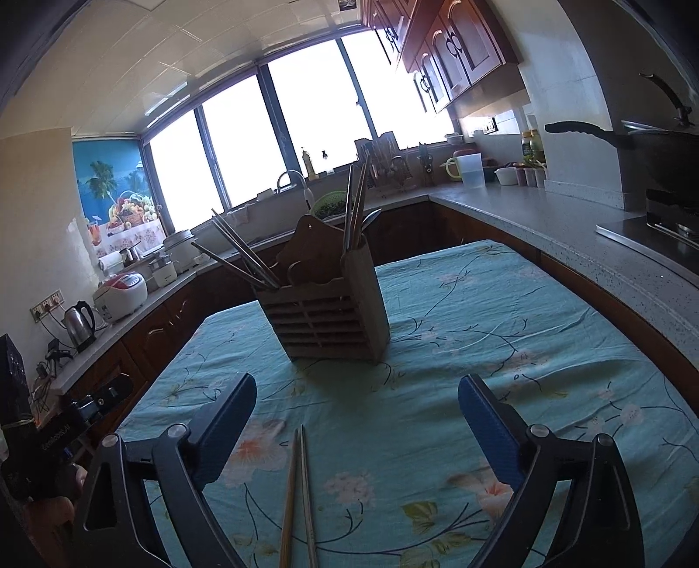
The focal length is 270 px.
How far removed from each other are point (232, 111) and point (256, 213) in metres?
0.889

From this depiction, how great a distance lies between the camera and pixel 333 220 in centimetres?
122.7

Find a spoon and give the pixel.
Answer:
(370,219)

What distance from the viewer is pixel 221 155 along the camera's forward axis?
1666 mm

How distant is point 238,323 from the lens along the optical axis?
546 millimetres

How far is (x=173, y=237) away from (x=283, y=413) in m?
1.748

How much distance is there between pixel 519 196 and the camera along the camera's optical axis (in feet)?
2.137

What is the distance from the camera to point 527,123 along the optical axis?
0.787m

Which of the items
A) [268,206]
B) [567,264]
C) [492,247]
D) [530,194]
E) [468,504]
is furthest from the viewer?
[268,206]

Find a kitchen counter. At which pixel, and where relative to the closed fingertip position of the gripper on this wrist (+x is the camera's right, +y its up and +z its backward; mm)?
(568,227), offset (370, 161, -218)

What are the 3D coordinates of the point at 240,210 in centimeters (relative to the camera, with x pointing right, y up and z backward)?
(-79.6, 61.4, -167.3)

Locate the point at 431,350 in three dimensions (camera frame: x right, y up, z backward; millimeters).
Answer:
(86, -57, -289)

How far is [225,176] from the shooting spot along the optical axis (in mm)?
1737

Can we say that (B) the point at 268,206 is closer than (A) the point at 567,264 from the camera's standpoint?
No

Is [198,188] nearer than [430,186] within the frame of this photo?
No

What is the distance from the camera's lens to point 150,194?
1.679 metres

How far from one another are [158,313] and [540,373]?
1.384 metres

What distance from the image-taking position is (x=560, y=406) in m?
0.161

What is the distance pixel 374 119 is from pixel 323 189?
0.634m

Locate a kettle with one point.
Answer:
(81, 323)
